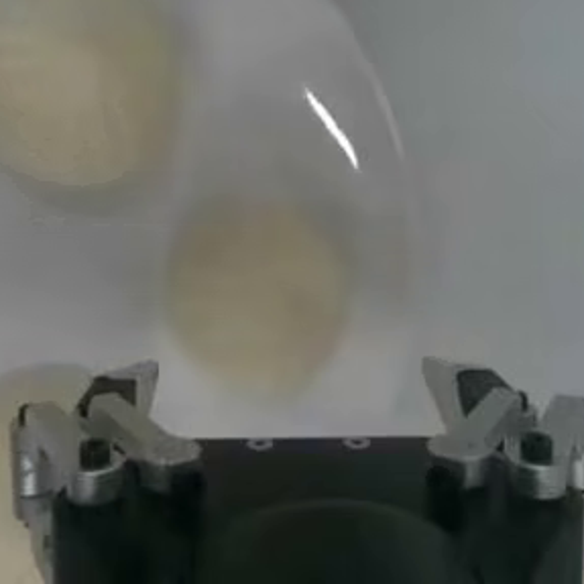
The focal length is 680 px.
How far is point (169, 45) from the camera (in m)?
0.278
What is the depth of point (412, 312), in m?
0.336
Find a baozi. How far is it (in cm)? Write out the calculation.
Position in the image: (257, 287)
Edge pixels: (240, 392), (275, 200)
Size in the image = sqrt((275 - 240)^2 + (392 - 200)^2) = 195 px
Physical size ≈ 8.7 cm
Distance from the camera = focal length * physical size / size in the image = 680 * 8.7 / 195 = 30.3 cm
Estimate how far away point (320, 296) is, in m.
0.313
